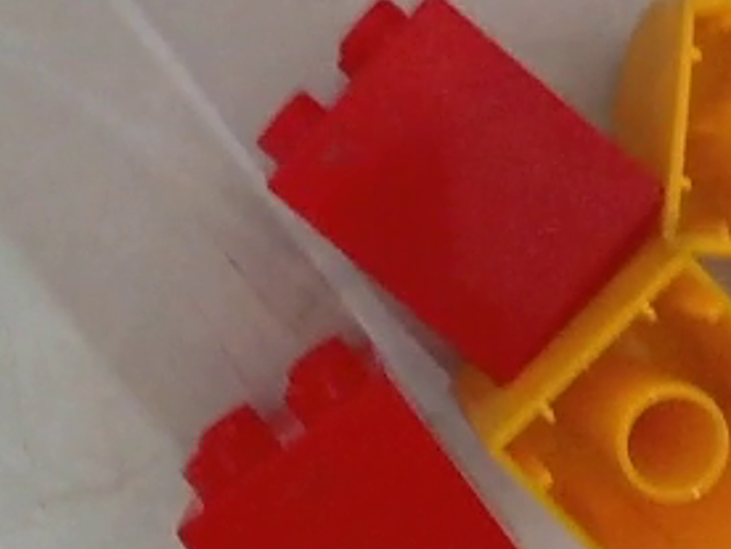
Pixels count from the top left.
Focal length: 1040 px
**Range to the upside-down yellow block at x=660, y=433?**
12.5 cm.

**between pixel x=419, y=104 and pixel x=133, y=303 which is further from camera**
Pixel x=133, y=303.

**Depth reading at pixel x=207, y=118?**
15.4 cm.

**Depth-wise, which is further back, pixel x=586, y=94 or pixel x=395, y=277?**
Pixel x=586, y=94.

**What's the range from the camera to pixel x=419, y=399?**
15.8 cm.

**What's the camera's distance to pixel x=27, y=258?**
15.4 cm.

